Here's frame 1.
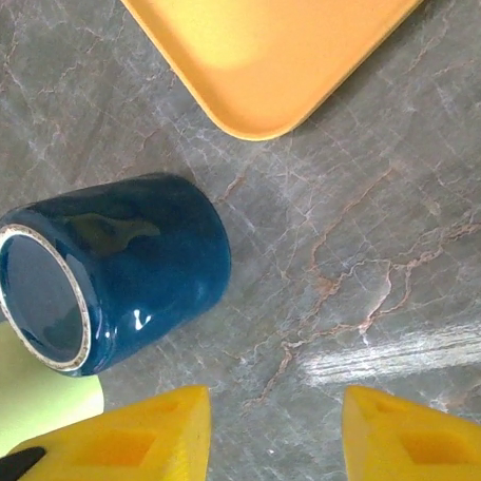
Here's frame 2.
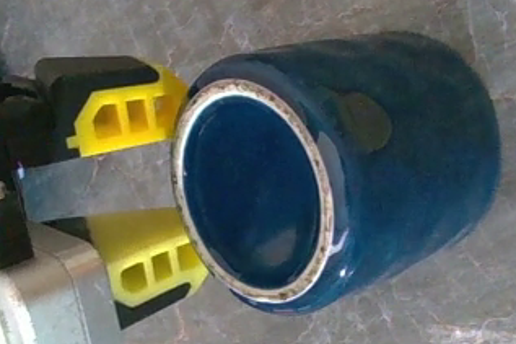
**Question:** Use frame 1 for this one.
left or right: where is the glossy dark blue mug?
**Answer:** left

